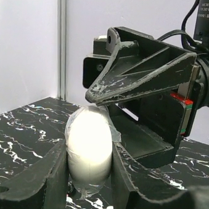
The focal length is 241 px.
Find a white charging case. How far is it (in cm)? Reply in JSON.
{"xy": [89, 141], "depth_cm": 12.2}
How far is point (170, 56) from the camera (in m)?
0.179
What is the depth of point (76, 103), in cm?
104.6
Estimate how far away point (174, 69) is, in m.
0.159
